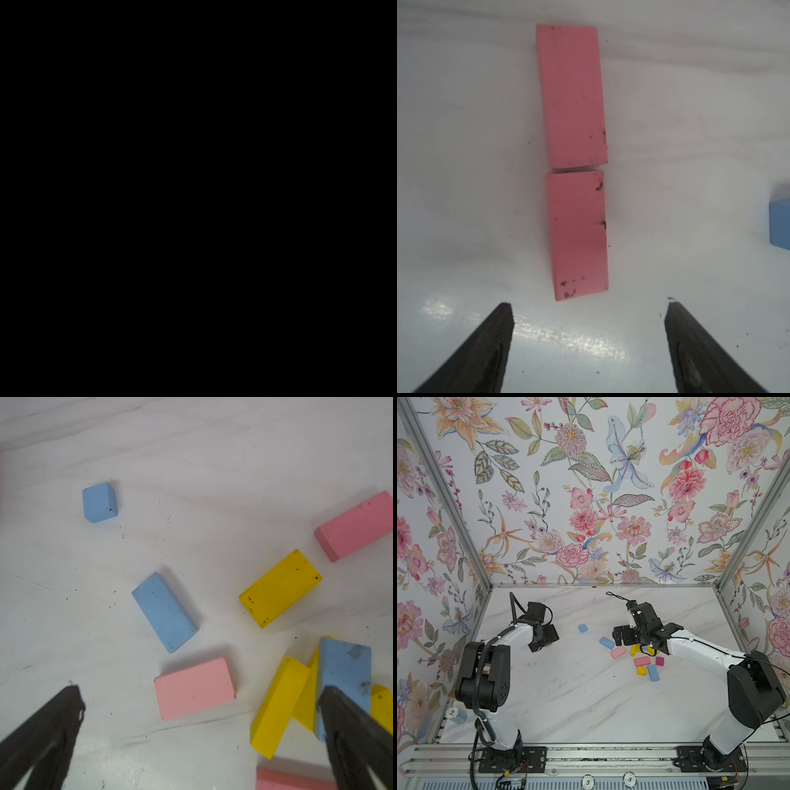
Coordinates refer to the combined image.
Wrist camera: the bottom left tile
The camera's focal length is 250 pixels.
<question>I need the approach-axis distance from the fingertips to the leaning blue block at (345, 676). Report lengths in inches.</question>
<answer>2.0 inches.</answer>
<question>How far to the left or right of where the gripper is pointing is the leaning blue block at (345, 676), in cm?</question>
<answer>From here, 9.6 centimetres right.</answer>
